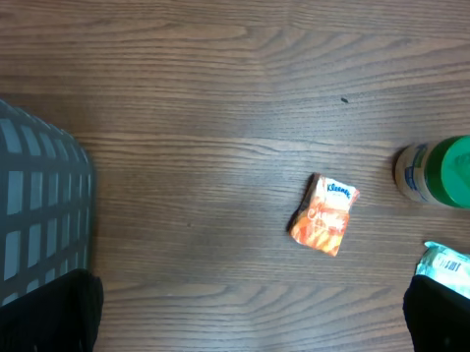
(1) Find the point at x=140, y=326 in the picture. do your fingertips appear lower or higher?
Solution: higher
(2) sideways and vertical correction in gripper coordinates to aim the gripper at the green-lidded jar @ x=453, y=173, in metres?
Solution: right by 0.18 metres, down by 0.05 metres
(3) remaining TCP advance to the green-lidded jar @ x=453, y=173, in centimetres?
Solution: 18 centimetres
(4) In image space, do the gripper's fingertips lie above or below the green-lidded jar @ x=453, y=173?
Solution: below
